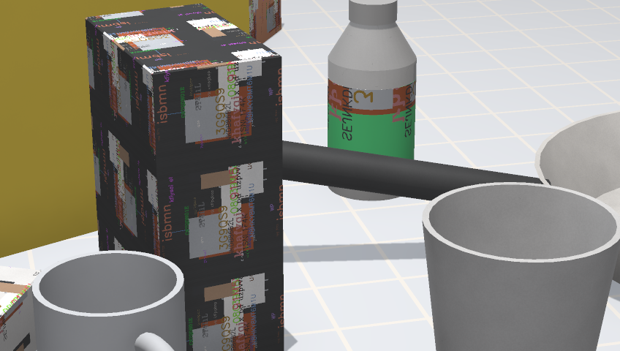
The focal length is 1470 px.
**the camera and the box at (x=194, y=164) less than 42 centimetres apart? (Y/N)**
N

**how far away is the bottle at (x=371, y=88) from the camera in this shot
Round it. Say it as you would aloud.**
ninety centimetres

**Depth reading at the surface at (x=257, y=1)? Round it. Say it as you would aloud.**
one hundred twenty-two centimetres

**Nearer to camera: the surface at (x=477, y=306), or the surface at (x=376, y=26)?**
the surface at (x=477, y=306)

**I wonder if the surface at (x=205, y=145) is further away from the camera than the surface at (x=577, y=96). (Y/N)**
N

